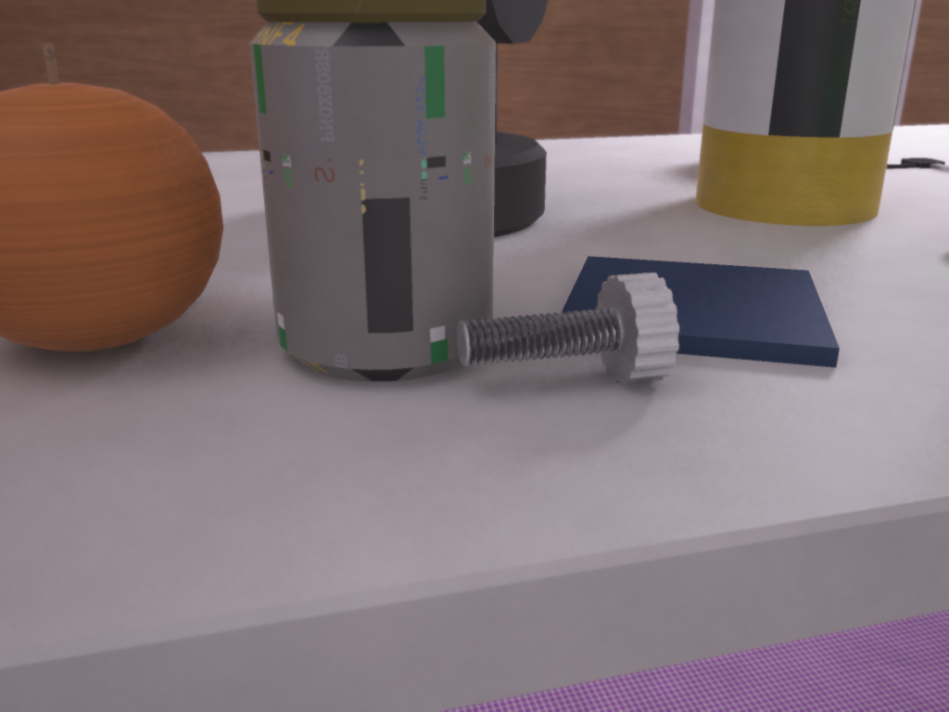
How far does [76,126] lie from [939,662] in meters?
1.474

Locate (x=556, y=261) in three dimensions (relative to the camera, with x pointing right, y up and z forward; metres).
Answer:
(0.032, 0.037, 0.341)

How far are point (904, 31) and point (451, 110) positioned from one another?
27.4cm

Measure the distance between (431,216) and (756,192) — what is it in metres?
0.240

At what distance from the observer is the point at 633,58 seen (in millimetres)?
2499

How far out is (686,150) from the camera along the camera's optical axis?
61.2 cm

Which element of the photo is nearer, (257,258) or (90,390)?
(90,390)

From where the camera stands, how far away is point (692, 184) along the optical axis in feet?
1.612

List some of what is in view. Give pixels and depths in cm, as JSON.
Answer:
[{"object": "jar", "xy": [376, 180], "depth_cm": 20.5}, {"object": "tile", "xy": [729, 309], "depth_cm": 26.9}]

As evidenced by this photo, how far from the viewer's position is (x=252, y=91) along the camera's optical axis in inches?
114.93

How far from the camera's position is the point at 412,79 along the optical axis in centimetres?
19.8

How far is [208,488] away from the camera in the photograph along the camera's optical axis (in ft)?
0.588

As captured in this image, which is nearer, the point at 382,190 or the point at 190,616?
the point at 190,616

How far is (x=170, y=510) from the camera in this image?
171 millimetres

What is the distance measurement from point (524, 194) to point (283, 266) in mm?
176

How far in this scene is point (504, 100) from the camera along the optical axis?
2.660 m

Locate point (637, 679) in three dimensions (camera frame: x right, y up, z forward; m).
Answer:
(0.244, -0.484, 1.290)
